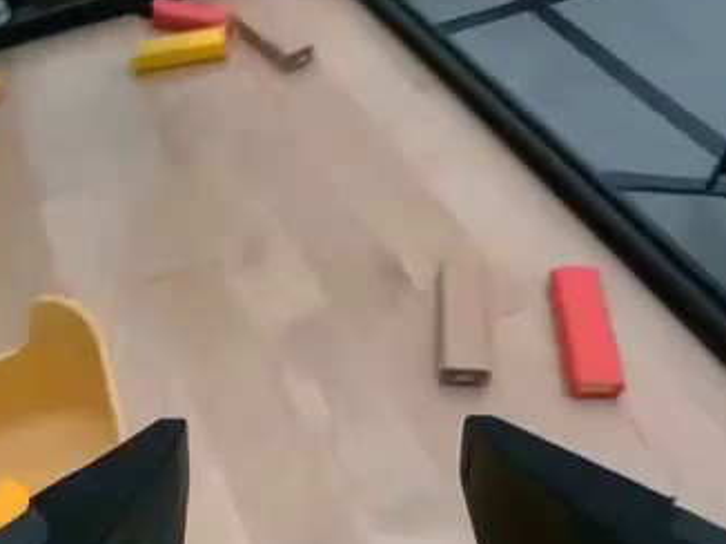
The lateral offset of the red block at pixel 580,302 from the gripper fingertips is 15.2 centimeters right.
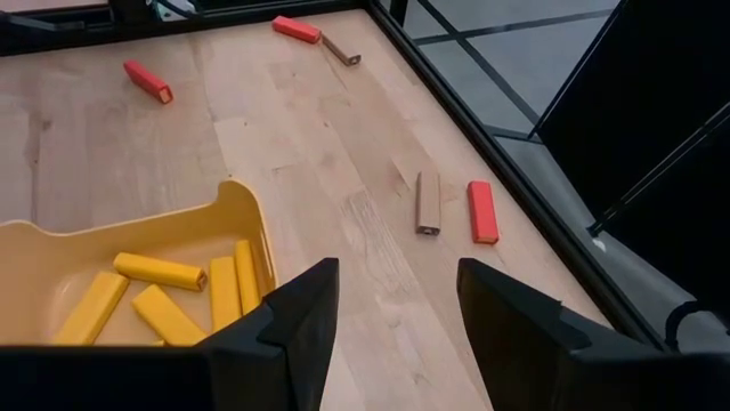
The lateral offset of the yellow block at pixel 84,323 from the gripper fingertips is 23.8 centimeters left.
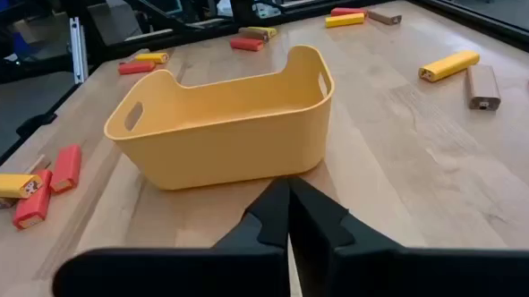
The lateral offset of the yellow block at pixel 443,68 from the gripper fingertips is 21.2 centimeters right.
